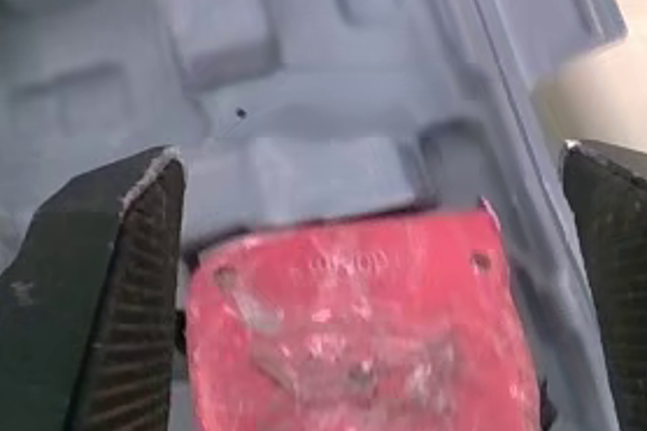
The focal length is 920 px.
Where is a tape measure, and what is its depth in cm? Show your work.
Pixel: (361, 383)
Edges: (196, 417), (536, 375)
Apparent size = √((536 − 196)² + (417 − 375)²) = 343 px
Physical size ≈ 5.7 cm
Depth = focal length × physical size / apparent size = 920 × 5.7 / 343 = 15.3 cm
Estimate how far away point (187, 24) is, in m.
0.182
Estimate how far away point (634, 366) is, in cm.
8.4
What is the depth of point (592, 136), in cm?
18.7
